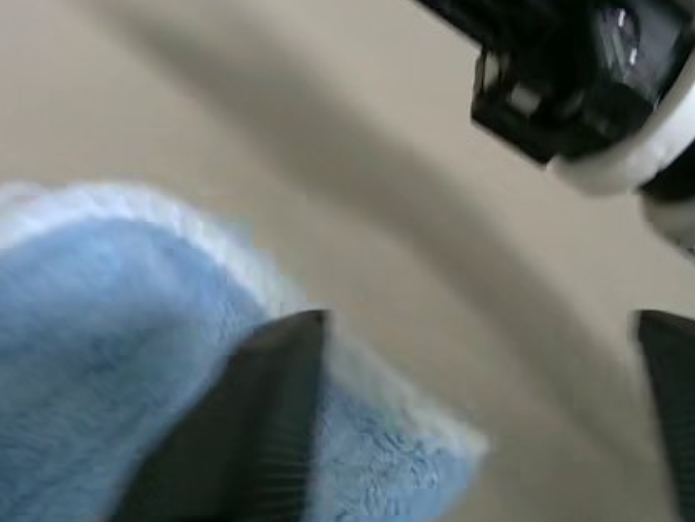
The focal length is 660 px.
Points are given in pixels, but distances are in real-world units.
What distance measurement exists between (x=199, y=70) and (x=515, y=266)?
6.68 inches

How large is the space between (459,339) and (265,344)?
184mm

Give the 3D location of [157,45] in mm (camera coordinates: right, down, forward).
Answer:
(-75, -85, 270)

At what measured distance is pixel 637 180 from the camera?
17.5cm

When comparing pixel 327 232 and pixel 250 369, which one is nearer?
pixel 250 369

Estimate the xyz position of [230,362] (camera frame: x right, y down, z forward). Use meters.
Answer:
(-0.015, 0.013, 0.087)

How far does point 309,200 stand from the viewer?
262 mm

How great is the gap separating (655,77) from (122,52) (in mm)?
191

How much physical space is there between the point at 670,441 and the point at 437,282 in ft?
0.634

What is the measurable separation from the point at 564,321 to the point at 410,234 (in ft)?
0.302

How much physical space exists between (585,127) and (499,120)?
0.102ft

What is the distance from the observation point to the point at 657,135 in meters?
0.164

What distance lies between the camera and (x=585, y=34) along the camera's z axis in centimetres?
16.2

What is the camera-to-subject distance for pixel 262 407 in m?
0.074

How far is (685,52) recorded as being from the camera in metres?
0.159

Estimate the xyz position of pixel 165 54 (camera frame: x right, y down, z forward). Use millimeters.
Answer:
(-71, -82, 269)

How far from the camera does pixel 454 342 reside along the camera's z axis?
259mm

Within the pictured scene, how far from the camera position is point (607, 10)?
0.158 m

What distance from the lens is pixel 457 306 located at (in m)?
0.277
